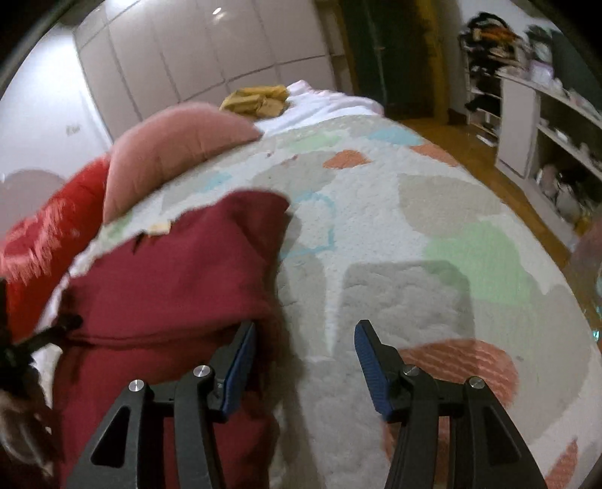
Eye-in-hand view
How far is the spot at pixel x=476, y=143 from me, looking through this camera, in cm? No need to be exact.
132 cm.
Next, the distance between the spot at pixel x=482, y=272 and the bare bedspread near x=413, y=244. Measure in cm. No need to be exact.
I get 6 cm.
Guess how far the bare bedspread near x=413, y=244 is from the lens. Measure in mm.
It's about 171 mm away.
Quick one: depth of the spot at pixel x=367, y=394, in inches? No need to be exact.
Depth: 4 in.
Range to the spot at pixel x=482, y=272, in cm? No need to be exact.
The depth is 14 cm.
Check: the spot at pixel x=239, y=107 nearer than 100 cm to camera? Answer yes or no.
yes
